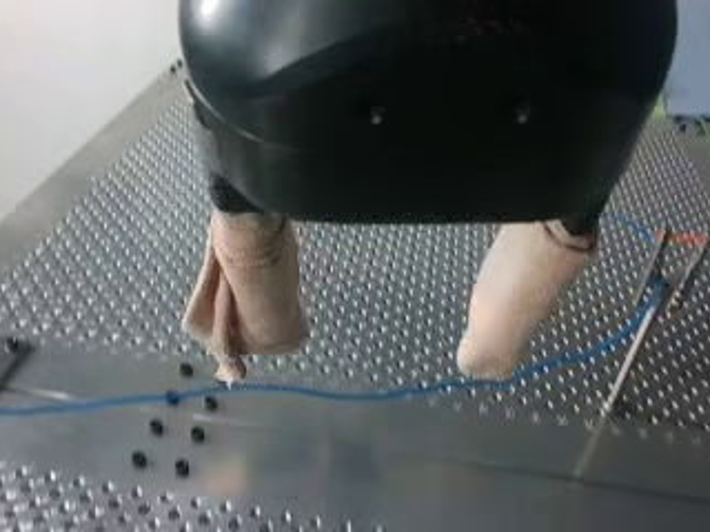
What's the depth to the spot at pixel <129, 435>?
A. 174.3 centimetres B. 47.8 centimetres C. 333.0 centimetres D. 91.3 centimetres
B.
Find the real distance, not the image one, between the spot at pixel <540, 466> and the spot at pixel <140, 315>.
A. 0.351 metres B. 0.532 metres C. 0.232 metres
A.
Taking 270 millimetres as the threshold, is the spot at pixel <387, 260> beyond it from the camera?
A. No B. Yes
B.
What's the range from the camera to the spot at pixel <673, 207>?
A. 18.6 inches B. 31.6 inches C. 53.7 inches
B.
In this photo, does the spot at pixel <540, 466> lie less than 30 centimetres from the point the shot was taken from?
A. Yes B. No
B.
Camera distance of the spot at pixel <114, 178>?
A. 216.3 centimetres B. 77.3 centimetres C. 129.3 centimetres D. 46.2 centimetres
B.
